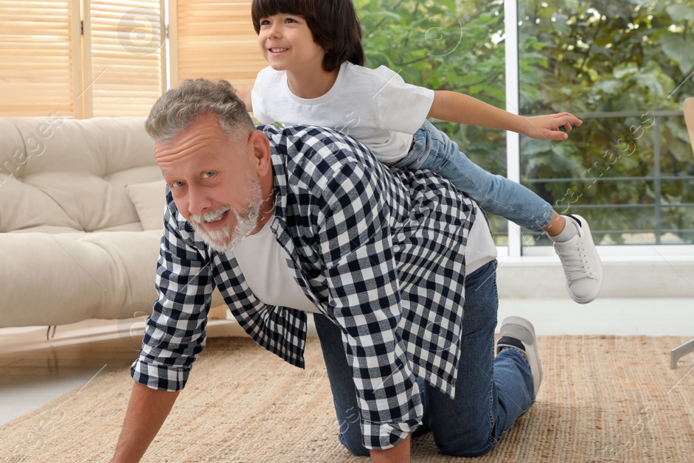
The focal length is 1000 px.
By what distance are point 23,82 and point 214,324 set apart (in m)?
1.51

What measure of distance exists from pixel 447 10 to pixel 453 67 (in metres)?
0.29

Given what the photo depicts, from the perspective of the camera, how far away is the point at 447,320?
174 cm

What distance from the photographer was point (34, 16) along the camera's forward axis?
4.48 m

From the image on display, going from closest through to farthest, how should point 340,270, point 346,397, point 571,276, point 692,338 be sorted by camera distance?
point 340,270 < point 346,397 < point 571,276 < point 692,338

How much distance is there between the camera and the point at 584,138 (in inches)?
205

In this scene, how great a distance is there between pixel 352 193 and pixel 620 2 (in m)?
4.04

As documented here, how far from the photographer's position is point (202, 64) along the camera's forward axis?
469 centimetres

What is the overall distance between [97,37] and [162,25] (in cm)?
33

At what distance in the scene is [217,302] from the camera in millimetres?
3357

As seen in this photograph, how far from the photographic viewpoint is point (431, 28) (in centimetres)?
517

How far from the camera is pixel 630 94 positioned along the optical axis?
512 cm

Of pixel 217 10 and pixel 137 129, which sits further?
pixel 217 10

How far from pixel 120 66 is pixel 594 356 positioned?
8.57 ft

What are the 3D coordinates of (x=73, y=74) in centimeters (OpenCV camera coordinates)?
(-126, -72, 452)

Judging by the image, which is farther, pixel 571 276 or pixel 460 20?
pixel 460 20

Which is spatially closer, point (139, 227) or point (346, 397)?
point (346, 397)

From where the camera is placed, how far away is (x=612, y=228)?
5201mm

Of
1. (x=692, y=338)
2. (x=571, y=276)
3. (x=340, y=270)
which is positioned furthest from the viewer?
(x=692, y=338)

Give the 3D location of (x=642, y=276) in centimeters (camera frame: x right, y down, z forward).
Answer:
(138, 21, 480)

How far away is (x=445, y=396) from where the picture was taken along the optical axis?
188 cm

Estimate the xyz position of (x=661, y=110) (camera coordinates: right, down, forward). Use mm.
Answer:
(1584, -614, 5121)

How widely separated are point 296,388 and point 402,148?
3.08 feet
